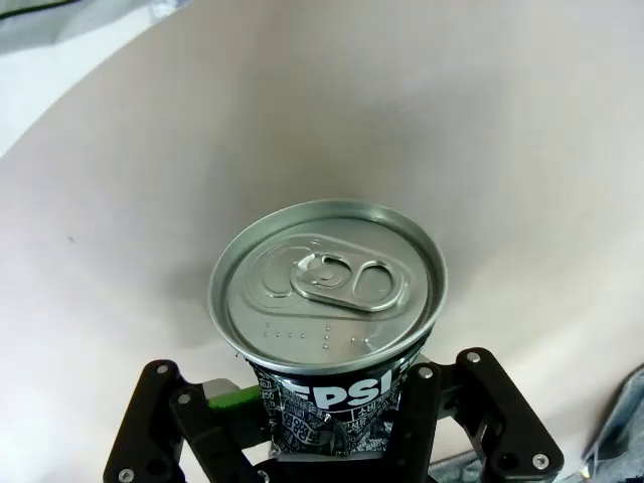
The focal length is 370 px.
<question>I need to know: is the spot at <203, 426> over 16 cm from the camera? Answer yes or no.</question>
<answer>No</answer>
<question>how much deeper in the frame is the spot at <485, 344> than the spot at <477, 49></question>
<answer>6.6 cm</answer>
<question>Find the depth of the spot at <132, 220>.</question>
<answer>11.6 cm</answer>
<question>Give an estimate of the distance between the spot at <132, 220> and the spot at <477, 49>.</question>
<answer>12.7 cm</answer>
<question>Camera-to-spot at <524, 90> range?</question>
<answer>9.9 cm</answer>
